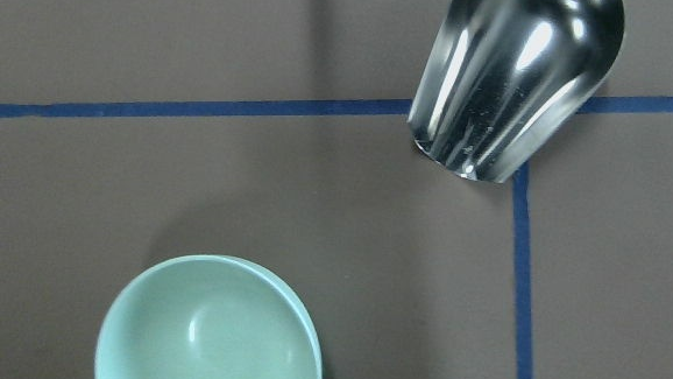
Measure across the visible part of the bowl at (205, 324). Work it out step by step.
Physical size ≈ 13.0 cm
Edges: (103, 325), (312, 325)
Size in the image = 312 - 103 = 209 px
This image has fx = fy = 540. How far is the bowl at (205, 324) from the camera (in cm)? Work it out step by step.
Distance = focal length × physical size / size in the image = 540 × 13.0 / 209 = 33.6 cm
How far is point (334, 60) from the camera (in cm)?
36.2
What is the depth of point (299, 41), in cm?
36.5
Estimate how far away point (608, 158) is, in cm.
33.5
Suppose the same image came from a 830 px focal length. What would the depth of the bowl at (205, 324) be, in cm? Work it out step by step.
Distance = focal length × physical size / size in the image = 830 × 13.0 / 209 = 51.6 cm
